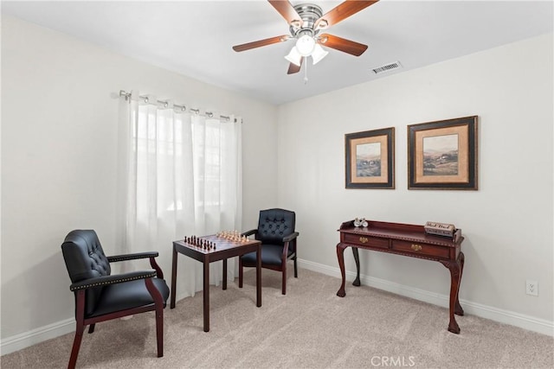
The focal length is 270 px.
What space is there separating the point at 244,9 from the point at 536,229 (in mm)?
3084

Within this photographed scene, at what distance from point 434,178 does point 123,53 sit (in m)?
3.48

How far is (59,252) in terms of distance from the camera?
2.32 meters

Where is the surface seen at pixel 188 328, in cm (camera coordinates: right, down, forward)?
(-80, 130, 240)

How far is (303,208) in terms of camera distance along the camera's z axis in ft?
13.5

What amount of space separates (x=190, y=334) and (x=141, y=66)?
269 centimetres

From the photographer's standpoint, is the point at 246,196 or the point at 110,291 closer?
the point at 110,291

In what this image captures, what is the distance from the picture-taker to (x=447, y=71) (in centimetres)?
280

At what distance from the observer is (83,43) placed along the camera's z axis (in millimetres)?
2445

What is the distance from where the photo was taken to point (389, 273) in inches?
127

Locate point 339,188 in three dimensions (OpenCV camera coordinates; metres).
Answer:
(0.87, 0.06, 3.69)

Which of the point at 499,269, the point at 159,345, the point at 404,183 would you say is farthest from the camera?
the point at 404,183

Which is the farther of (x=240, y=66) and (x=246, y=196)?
(x=246, y=196)

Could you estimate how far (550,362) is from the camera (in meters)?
1.95

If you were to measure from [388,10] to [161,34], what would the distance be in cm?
188

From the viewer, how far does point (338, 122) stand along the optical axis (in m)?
3.69

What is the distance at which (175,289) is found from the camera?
9.23ft

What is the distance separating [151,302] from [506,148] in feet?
11.0

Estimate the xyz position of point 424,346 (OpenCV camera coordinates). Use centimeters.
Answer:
(118, 131, 214)

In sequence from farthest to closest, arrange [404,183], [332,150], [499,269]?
[332,150], [404,183], [499,269]

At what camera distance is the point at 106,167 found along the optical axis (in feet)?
8.52

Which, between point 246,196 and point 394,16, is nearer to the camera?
point 394,16

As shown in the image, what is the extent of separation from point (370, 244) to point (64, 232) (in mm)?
2916
